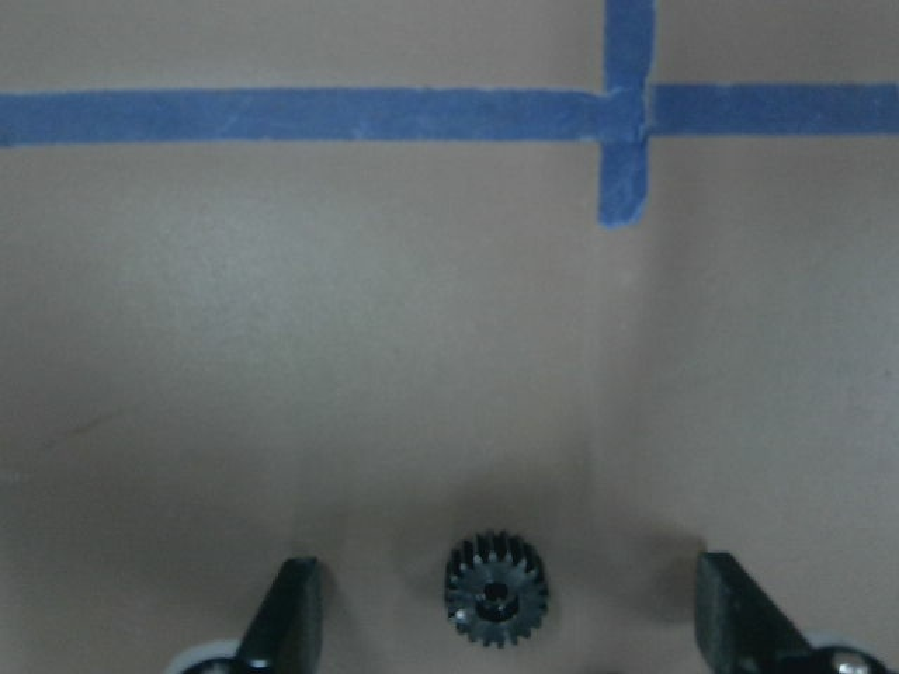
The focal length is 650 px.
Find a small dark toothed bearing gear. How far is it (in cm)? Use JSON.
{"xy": [497, 590], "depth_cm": 13.8}
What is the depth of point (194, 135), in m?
0.128
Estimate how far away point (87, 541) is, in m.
0.142
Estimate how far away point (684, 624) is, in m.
0.148
